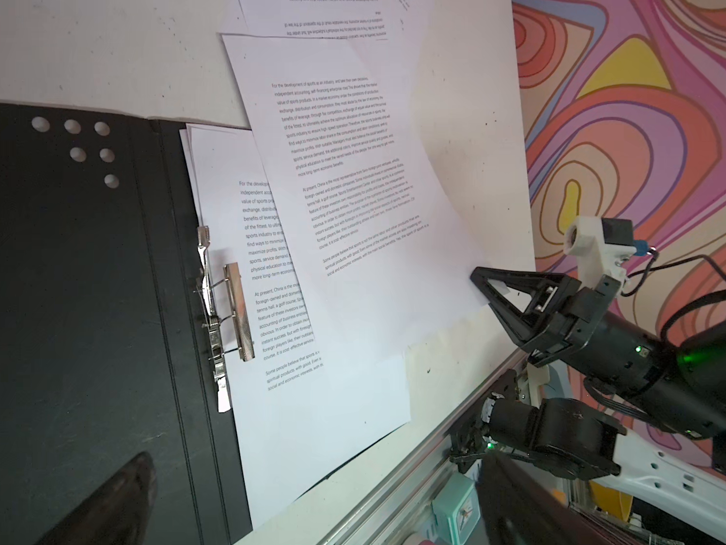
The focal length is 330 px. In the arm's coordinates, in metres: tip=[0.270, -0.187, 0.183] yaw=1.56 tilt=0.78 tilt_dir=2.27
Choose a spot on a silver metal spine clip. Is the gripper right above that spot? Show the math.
Silver metal spine clip: pixel (220, 313)
Where the gripper would land: (165, 368)
Error right in the image ≈ 0.040 m
Error up in the image ≈ 0.034 m
Image right, in the arm's axes = (cos(yaw), sin(yaw)) = (cos(1.56), sin(1.56)) = (0.011, 1.000)
Image up, in the arm's axes = (-sin(yaw), cos(yaw)) = (-1.000, 0.011)
Move = error right · image right + error up · image up = 0.040 · (0.011, 1.000) + 0.034 · (-1.000, 0.011) = (-0.034, 0.040) m
Goal = tip + move = (0.270, -0.187) + (-0.034, 0.040) = (0.236, -0.147) m
Distance to move = √((-0.034)² + 0.040²) = 0.052 m
Lined up (within 0.02 m)? 0.052 ≥ 0.02, so no
